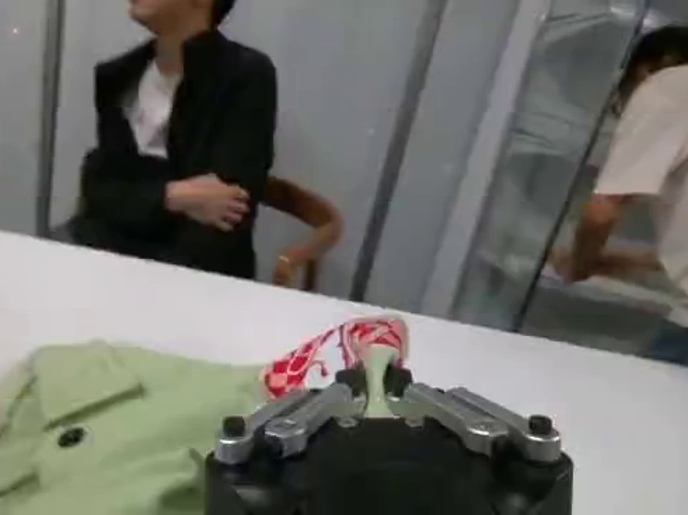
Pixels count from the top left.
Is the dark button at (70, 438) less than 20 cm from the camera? nope
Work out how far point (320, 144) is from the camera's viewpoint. Somewhere near 179.0 cm.
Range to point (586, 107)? Its depth is about 116.7 cm.
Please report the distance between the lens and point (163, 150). Around 104.0 cm.
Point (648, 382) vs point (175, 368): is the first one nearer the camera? nope
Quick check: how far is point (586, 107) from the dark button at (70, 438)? Around 127.9 cm.
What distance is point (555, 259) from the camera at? 122.1 cm or so.
